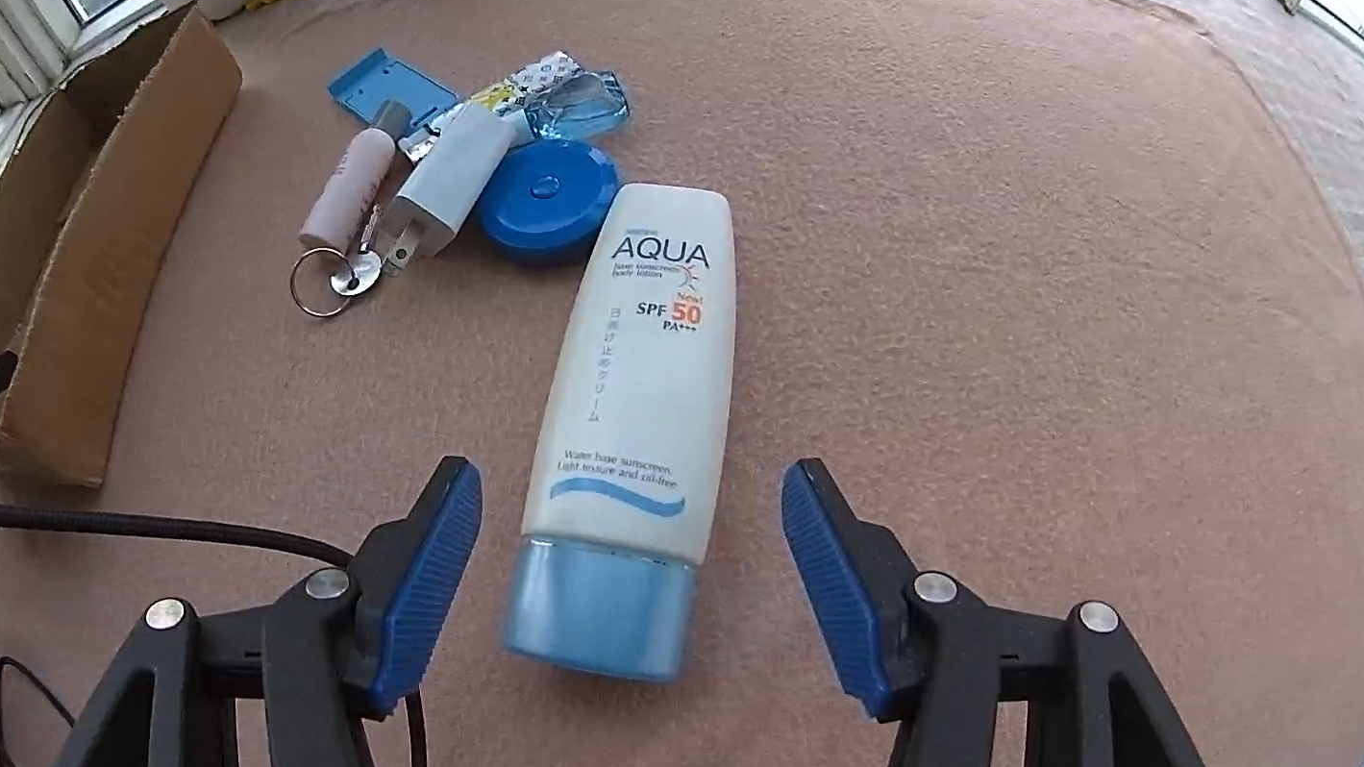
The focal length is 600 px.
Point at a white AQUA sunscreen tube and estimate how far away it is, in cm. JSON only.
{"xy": [634, 426], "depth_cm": 13.4}
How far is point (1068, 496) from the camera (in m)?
0.136
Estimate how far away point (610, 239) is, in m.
0.169
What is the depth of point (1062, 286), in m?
0.169
